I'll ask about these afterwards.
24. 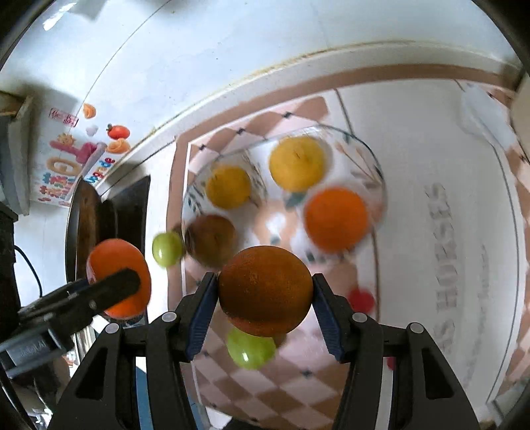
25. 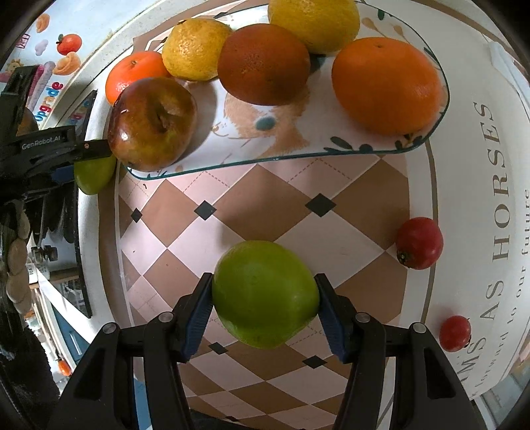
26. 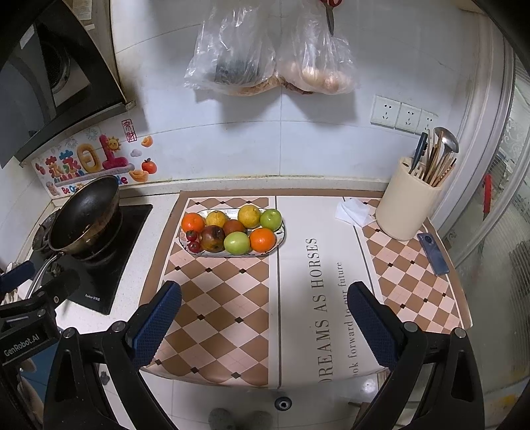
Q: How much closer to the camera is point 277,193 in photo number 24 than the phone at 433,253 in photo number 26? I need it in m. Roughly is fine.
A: 0.21 m
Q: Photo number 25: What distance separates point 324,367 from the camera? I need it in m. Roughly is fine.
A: 0.13 m
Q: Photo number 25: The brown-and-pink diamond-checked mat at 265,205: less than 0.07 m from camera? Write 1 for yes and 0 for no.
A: 0
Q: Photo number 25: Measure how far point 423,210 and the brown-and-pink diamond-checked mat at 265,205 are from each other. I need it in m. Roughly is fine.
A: 0.11 m
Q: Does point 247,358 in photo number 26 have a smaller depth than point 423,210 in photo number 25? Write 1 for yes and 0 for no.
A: 0
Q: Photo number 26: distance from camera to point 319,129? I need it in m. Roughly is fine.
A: 0.53 m
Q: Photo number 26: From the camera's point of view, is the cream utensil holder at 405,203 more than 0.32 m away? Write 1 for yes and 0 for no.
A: 1
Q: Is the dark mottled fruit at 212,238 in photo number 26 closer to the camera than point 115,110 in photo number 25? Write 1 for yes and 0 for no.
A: 0
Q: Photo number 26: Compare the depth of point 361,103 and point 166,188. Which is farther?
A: point 166,188
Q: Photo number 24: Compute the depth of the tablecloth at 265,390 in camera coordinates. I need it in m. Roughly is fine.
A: 0.23 m
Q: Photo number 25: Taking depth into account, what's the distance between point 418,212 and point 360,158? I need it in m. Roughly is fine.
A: 0.05 m
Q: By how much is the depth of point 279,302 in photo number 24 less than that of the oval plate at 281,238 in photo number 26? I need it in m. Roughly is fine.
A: 0.42 m
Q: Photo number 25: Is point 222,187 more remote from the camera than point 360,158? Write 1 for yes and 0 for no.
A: 1
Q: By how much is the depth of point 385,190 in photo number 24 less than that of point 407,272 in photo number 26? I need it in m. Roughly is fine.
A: 0.27 m
